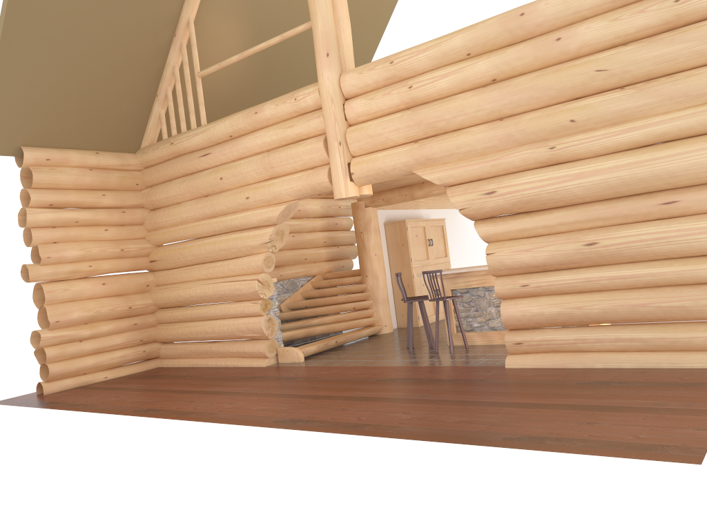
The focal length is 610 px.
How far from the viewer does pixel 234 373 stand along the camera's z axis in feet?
34.2

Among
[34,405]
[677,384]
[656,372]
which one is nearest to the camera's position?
[677,384]

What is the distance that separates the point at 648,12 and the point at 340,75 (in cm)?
432

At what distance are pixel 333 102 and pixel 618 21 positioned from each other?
4.07 metres

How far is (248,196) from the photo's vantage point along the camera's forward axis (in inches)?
418

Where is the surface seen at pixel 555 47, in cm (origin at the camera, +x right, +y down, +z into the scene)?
(242, -260, 734)

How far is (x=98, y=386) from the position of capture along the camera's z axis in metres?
10.9

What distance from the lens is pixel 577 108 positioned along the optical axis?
718cm

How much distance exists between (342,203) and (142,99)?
16.5ft

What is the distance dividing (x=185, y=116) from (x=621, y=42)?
29.2 ft

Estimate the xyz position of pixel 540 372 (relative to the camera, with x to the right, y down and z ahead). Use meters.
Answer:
(2.25, 1.29, 7.35)

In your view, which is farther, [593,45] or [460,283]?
[460,283]

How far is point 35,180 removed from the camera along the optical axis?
10.8m

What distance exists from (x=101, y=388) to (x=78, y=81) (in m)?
5.41

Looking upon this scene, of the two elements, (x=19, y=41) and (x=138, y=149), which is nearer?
(x=19, y=41)

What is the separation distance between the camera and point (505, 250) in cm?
783

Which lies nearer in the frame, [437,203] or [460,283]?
[460,283]

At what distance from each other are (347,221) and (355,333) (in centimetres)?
356

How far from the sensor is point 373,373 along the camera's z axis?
8.68 metres

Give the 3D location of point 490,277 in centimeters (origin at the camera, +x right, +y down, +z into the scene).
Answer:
(220, 19, 981)

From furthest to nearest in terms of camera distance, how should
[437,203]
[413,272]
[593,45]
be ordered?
[437,203] > [413,272] > [593,45]

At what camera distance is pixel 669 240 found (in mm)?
6665

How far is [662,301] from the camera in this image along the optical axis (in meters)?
6.76
